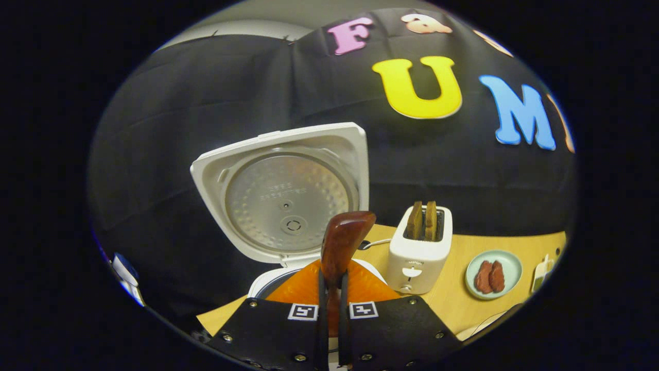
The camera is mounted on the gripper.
Pick the farther one: the point at 429,94 or the point at 244,180.
the point at 429,94
I want to know how far the point at 244,180 is from the point at 397,269.
about 33.4 cm
What's the camera's distance to the point at 302,134?
about 16.8 cm
What's the camera's distance to the point at 249,255?
about 24.7 cm
If I'm looking through this camera, how far away is the point at 250,220?
about 22.3 cm
depth of the point at 397,269 relative to the point at 238,187, how much more
about 9.3 cm
